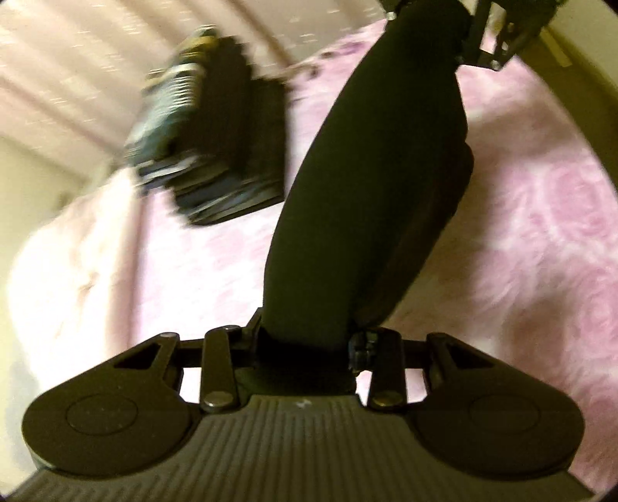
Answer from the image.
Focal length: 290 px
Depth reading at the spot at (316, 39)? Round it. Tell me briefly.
Somewhere near 104 cm.
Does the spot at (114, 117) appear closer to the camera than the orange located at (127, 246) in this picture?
This photo doesn't show any orange.
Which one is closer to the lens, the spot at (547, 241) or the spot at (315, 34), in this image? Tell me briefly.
The spot at (547, 241) is closer to the camera.
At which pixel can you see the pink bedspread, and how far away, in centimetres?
(522, 193), 30 cm
